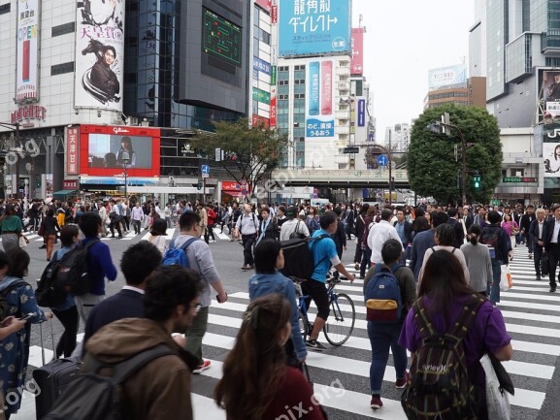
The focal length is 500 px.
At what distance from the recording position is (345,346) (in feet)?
23.1

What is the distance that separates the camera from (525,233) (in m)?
20.0

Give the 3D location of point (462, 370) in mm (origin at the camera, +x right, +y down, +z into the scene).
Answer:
(970, 853, 2611)

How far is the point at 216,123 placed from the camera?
50.5 m

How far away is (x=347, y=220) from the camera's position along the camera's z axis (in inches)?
801

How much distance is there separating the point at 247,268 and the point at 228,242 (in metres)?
9.14

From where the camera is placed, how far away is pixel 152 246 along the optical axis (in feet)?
11.7

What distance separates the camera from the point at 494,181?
4424cm

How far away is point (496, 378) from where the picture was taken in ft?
8.96

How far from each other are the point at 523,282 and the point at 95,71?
50.6m

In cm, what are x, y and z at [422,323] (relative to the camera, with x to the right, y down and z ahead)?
(80, 64, 278)

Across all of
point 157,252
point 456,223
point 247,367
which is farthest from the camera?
point 456,223

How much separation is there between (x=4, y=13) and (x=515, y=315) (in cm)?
6859

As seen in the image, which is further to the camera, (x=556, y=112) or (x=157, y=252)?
(x=556, y=112)

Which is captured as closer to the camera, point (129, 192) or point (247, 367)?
point (247, 367)

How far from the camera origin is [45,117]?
2210 inches

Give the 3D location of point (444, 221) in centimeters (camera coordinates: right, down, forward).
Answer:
(262, 19, 780)

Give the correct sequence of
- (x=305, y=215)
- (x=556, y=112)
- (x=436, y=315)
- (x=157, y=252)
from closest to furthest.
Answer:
(x=436, y=315), (x=157, y=252), (x=305, y=215), (x=556, y=112)

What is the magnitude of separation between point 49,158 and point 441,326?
59.3 meters

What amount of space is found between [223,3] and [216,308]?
205ft

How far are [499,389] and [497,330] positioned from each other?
348mm

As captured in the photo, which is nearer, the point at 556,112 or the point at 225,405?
the point at 225,405

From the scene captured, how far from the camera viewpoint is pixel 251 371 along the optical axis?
2.09 meters
